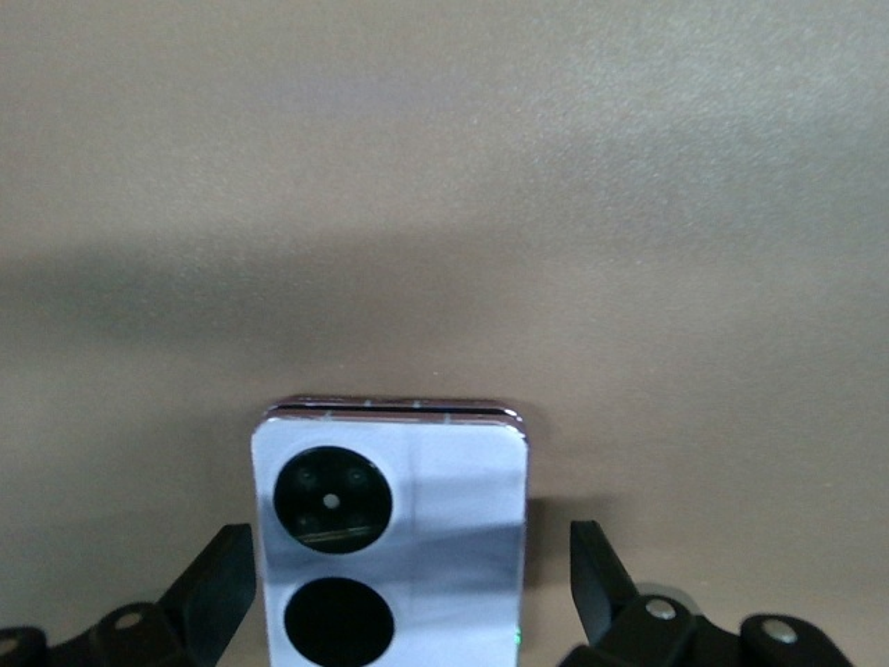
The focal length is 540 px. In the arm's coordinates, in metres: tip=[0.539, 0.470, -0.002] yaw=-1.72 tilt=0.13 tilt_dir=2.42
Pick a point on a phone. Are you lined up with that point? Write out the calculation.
Phone: at (396, 507)
Spot straight below the gripper: (412, 531)
Offset right in the image ~ 0.000 m
Offset up in the image ~ 0.021 m
Image right, in the arm's axes = (cos(yaw), sin(yaw)) = (cos(-1.72), sin(-1.72)) = (-0.149, -0.989)
Image up, in the arm's axes = (-sin(yaw), cos(yaw)) = (0.989, -0.149)
Move = offset right * image right + offset up * image up = 0.000 * (-0.149, -0.989) + 0.021 * (0.989, -0.149) = (0.021, -0.003) m
Goal = tip + move = (0.539, 0.470) + (0.021, -0.003) = (0.560, 0.467) m
Distance to move = sqrt(0.021**2 + (-0.003)**2) = 0.021 m
Lined up (within 0.02 m)? 0.021 >= 0.02, so no
